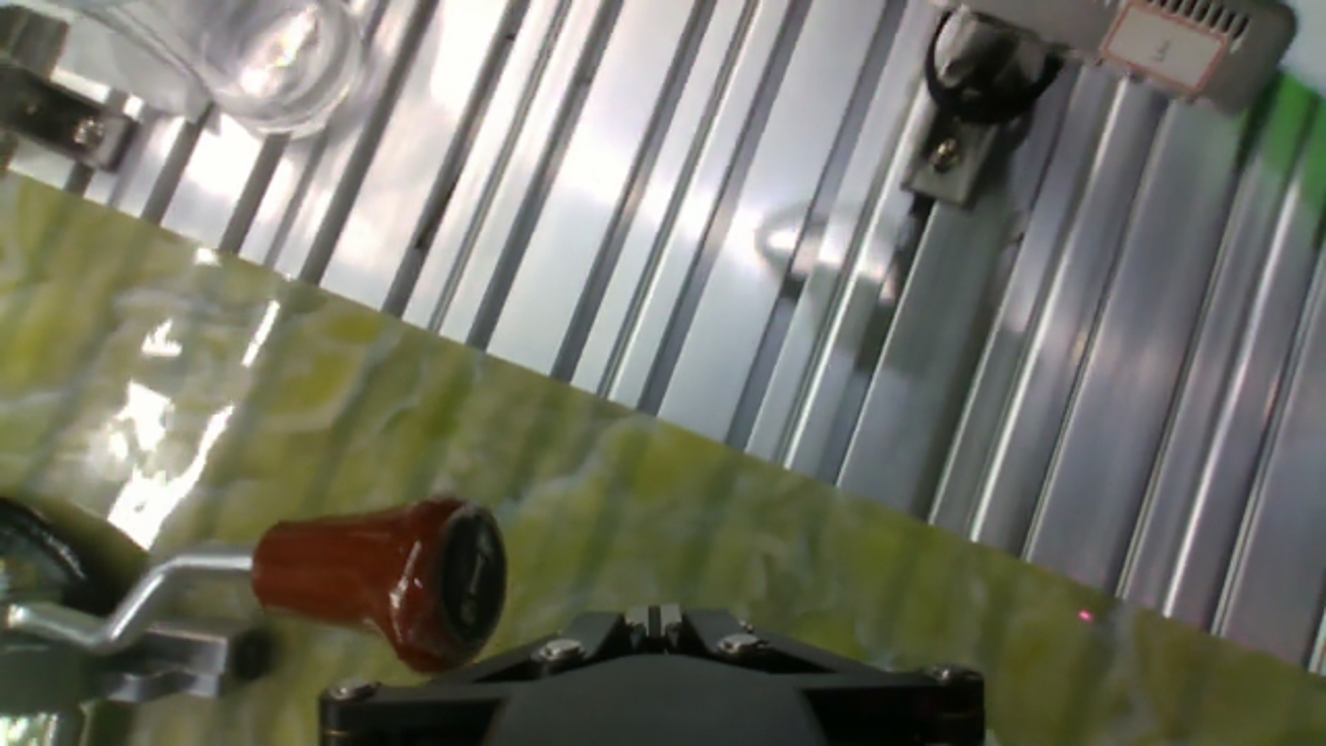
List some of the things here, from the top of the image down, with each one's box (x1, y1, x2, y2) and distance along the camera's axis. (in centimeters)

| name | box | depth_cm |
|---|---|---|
| clear glass cup | [60, 0, 365, 135] | 41.0 |
| metal bracket | [0, 60, 137, 170] | 40.7 |
| metal bracket | [903, 112, 999, 207] | 39.7 |
| gray metal device | [0, 497, 271, 746] | 32.2 |
| metal bracket | [0, 622, 271, 715] | 36.3 |

